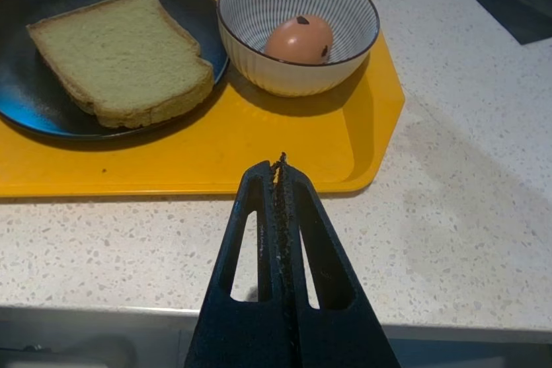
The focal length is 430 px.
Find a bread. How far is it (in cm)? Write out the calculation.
Pixel: (117, 49)
Edges: (61, 83), (195, 40)
Span in the image = √((195 − 61)² + (83 − 40)²) = 141 px
Actual span ≈ 10.0 cm
Depth = focal length × actual span / span in the image = 430 × 10.0 / 141 = 30.5 cm
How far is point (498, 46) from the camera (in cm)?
40.1
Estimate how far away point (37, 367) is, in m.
0.827
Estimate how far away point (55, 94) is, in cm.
31.1
